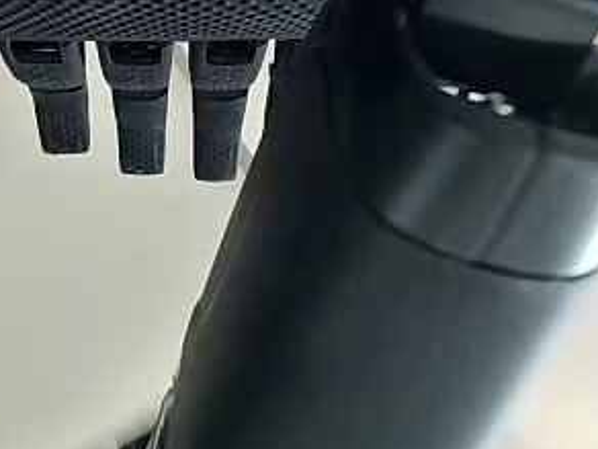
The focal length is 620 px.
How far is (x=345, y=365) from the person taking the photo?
0.068m

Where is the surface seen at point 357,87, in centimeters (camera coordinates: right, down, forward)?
(0.5, -1.3, 5.7)

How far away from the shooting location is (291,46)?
89mm

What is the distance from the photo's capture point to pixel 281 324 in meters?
0.069

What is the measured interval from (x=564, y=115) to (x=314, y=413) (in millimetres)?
40

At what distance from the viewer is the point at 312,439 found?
7.6 cm

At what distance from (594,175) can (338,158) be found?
21 mm

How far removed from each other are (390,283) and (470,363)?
0.040ft

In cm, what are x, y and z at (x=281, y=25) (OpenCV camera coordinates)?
(-0.2, -2.8, 8.5)

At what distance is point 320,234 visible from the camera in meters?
0.062

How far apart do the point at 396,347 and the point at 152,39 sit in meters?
0.066

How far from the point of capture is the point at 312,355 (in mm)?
69

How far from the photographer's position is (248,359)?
74 mm

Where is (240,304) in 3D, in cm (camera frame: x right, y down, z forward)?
(-0.7, 0.9, 7.3)

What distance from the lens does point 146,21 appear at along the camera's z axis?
0.290 ft

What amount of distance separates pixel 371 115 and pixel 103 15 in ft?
0.167

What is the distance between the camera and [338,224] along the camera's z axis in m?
0.061
